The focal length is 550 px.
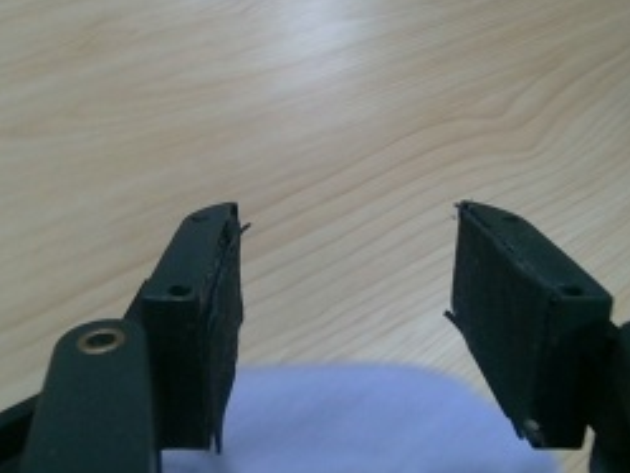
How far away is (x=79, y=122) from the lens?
0.26 meters

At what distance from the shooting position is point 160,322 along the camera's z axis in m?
0.07

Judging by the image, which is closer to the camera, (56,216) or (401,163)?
(56,216)

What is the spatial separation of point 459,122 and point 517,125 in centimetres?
2.9

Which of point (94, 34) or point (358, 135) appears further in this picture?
point (94, 34)

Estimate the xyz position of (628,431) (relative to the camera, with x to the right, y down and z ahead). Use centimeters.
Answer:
(3.8, 2.3, 6.9)

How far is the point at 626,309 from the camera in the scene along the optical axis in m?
0.22

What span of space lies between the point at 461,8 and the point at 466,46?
3.8 cm

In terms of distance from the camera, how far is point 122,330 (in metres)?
0.07

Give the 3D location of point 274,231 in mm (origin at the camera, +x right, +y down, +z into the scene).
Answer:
(-17, -2, 230)

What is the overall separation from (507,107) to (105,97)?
8.08 inches

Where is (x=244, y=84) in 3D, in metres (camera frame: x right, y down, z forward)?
(-0.037, -0.079, 0.282)

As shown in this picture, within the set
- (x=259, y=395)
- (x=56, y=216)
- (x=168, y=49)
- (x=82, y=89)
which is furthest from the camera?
(x=168, y=49)

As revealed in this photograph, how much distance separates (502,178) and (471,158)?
1.7cm

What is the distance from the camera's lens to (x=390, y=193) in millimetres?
245

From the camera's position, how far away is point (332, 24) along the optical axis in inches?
12.42

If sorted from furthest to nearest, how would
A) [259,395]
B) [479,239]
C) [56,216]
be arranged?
[56,216] > [259,395] > [479,239]

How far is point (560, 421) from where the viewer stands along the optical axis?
0.08m

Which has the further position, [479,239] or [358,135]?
[358,135]

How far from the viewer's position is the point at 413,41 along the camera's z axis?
30.9cm

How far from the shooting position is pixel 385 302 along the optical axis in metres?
0.21

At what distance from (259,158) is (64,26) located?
6.12 inches

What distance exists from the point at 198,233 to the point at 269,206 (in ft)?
0.49
